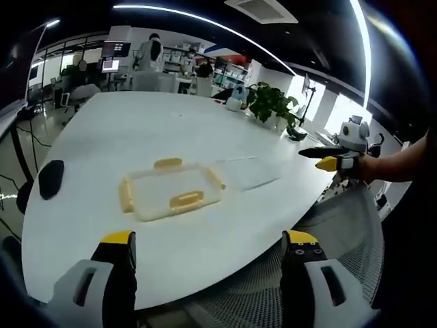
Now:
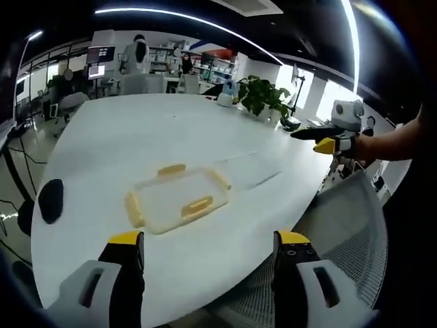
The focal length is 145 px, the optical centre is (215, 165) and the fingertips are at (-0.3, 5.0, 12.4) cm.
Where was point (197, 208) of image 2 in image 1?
[186, 201]
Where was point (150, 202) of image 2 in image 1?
[143, 191]
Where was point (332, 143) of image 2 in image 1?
[334, 161]
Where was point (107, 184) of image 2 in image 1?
[105, 171]
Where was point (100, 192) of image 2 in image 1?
[97, 177]
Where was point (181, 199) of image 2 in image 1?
[172, 191]
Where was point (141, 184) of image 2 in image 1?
[137, 174]
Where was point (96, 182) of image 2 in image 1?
[95, 168]
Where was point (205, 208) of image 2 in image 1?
[195, 203]
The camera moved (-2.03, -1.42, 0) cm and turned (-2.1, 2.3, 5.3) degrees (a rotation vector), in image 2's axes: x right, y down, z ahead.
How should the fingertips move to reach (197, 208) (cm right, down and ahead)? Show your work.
Match in image 1: (186, 201)
Lens distortion: too large to triangulate
Estimated depth ≈ 22.3 cm
Right of the camera ≈ -2.9 cm
Down from the camera ≈ 6.9 cm
From the fingertips = (right, down, depth) − fingertips = (-2.9, 6.9, 22.3) − (-0.3, 5.0, 12.4) = (-2.6, 1.9, 9.9) cm
Would the fingertips close on that exact spot? no
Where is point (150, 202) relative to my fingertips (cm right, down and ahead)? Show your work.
Match in image 1: (143, 191)
Lens distortion: too large to triangulate
Estimated depth ≈ 22.9 cm
Right of the camera ≈ -11.3 cm
Down from the camera ≈ 6.4 cm
From the fingertips = (right, down, depth) − fingertips = (-11.3, 6.4, 22.9) − (-0.3, 5.0, 12.4) = (-11.0, 1.4, 10.5) cm
Would the fingertips close on that exact spot? no
